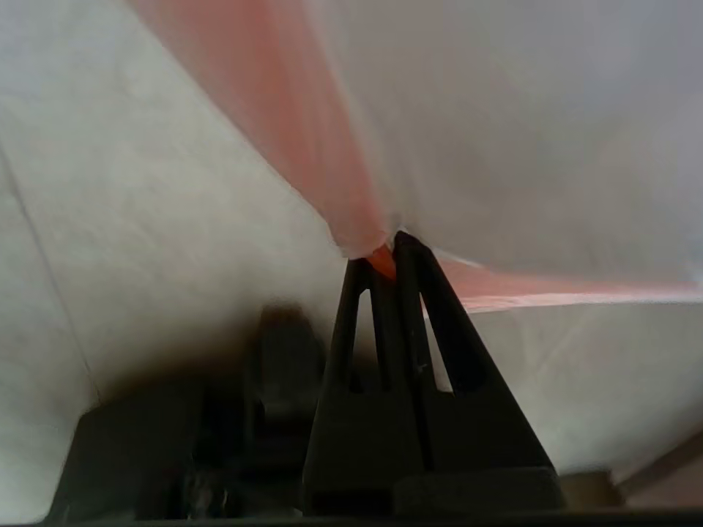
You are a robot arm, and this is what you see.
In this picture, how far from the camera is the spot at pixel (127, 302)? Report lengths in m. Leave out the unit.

0.49

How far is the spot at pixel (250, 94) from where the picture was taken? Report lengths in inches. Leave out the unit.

13

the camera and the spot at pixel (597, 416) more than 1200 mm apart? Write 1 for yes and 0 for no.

0

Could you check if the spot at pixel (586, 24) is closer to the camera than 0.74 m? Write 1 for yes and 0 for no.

1

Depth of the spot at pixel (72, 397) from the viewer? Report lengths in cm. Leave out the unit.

60

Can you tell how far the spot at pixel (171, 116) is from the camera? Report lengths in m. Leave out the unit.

0.35

